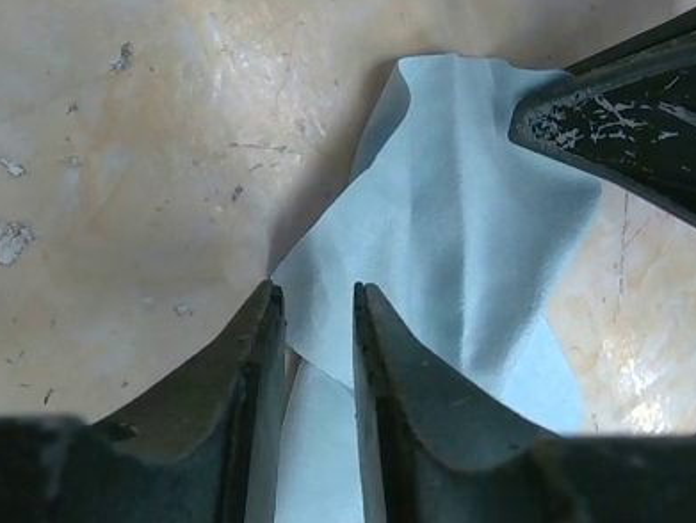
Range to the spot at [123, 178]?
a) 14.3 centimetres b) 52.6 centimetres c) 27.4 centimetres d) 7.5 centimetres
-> a
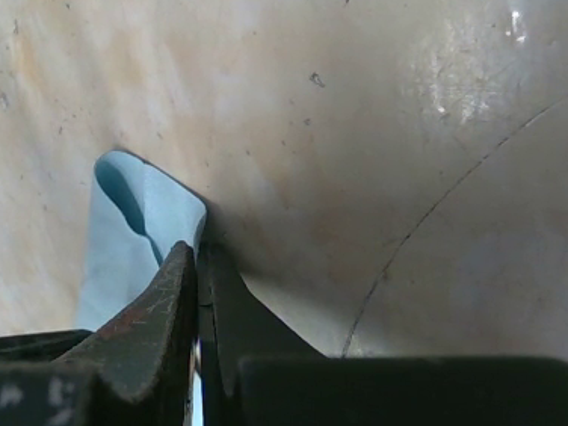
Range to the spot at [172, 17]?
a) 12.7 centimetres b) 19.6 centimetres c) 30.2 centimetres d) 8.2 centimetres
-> a
